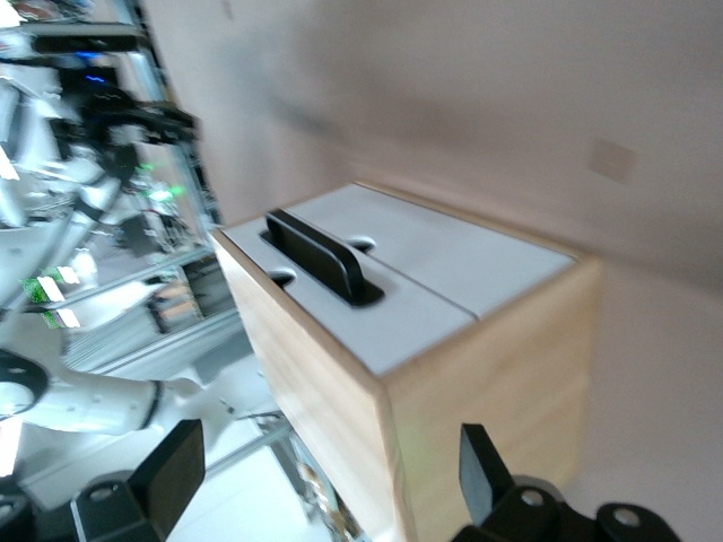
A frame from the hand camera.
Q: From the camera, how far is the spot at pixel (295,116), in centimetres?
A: 65.7 centimetres.
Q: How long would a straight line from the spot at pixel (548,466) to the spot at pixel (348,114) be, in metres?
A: 0.436 metres.
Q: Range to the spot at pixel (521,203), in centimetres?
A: 35.8 centimetres.
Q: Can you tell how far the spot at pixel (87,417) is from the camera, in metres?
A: 0.820 metres.
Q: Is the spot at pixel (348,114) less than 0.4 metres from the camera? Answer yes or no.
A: No.
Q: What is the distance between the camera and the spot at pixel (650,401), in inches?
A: 13.0 inches.
